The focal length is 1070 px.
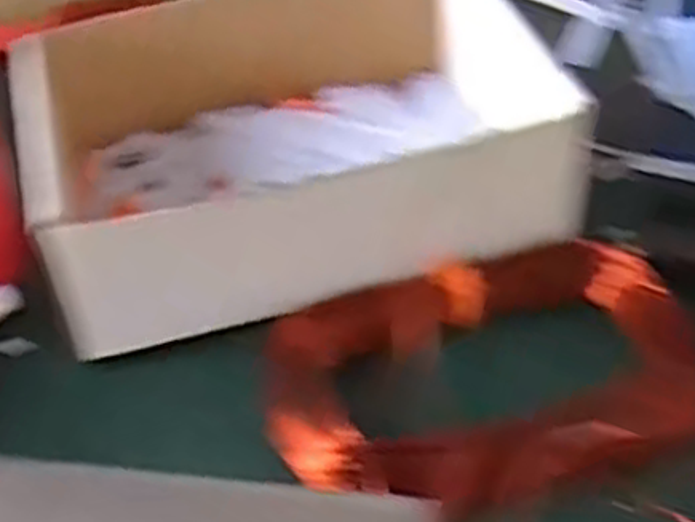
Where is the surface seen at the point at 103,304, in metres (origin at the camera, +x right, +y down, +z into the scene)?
(-0.108, 0.019, 0.470)

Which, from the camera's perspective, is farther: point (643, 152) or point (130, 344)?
point (643, 152)

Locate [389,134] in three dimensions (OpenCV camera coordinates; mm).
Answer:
(23, -69, 581)

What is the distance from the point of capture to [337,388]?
462 mm

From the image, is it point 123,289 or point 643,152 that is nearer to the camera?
point 123,289

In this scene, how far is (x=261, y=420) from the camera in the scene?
1.451 ft

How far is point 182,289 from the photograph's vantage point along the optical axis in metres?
0.475

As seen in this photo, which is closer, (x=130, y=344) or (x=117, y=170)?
(x=130, y=344)

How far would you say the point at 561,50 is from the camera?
661 millimetres

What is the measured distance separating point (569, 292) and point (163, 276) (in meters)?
0.182

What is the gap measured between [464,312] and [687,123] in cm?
20.1

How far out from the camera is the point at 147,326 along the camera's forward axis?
1.583ft

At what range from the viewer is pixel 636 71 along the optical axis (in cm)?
63.7

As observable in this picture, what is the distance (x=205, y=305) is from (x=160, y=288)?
0.024 metres

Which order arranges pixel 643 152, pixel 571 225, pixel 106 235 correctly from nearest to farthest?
pixel 106 235 < pixel 571 225 < pixel 643 152

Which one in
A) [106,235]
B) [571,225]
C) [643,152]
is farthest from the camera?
[643,152]

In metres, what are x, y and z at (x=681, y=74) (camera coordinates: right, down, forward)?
(0.196, -0.110, 0.631)

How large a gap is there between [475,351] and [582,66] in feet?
0.837

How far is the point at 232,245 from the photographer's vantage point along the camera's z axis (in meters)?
0.471

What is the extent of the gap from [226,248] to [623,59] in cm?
30.6

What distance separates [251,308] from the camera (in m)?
0.491

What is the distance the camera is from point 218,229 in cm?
46.5

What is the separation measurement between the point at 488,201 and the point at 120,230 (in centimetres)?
16.2
